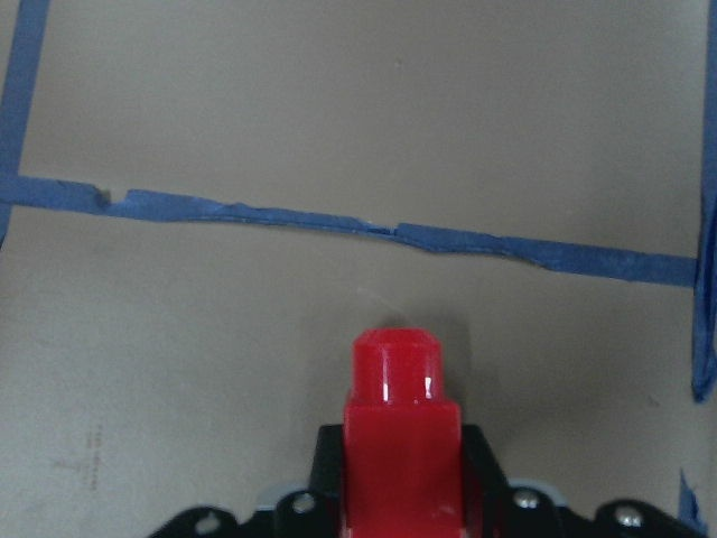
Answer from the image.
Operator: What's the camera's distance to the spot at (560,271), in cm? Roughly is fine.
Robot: Roughly 18 cm.
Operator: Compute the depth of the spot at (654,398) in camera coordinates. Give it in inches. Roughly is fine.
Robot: Roughly 7 in.
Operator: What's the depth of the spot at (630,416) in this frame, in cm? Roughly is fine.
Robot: Roughly 17 cm.
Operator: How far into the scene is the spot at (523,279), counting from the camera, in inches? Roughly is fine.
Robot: Roughly 7 in.
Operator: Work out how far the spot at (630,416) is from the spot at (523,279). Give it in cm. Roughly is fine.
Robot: Roughly 6 cm.
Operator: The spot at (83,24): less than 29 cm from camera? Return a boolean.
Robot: True
